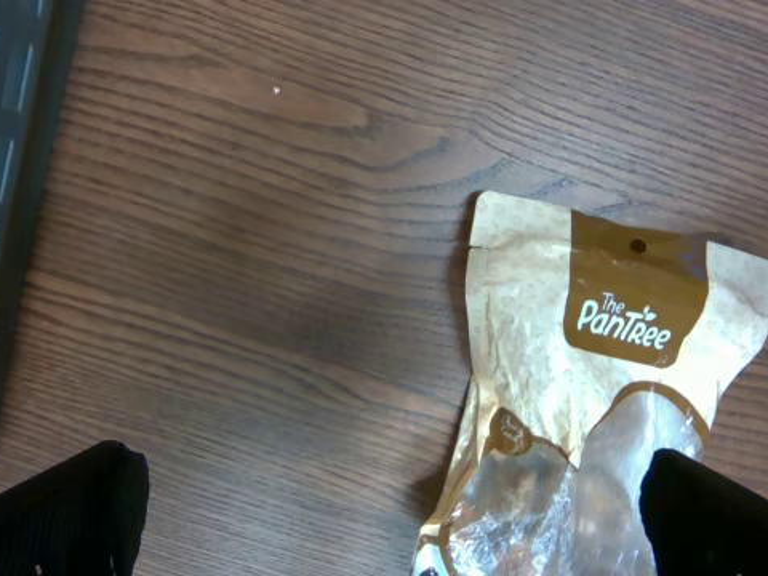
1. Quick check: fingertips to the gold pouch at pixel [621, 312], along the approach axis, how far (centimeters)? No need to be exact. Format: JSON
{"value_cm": 13}
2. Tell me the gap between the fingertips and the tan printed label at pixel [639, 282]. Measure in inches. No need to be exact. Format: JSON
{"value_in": 7}
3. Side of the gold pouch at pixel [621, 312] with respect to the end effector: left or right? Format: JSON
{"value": "right"}
